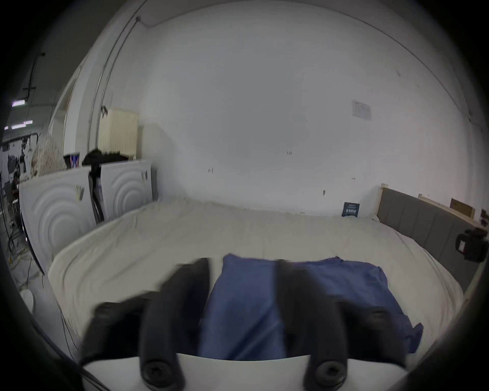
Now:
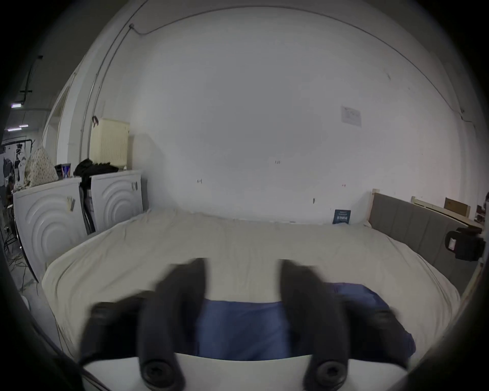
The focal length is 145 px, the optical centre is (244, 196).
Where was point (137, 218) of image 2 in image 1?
[148, 206]
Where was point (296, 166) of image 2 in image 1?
[307, 157]
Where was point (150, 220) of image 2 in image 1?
[160, 209]
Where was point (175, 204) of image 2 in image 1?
[185, 193]
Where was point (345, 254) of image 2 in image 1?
[353, 246]
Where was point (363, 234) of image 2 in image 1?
[371, 227]
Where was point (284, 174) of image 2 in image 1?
[295, 165]
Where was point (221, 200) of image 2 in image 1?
[232, 189]
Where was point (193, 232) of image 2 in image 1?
[204, 220]
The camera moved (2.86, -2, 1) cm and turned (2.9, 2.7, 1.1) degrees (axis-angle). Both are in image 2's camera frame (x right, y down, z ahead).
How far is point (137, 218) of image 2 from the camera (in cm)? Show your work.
In image 1: (148, 206)
Lens distortion: too large to triangulate
Estimated depth ≈ 92.7 cm
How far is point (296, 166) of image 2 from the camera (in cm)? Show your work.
In image 1: (307, 157)
Lens distortion: too large to triangulate
Estimated depth ≈ 94.9 cm
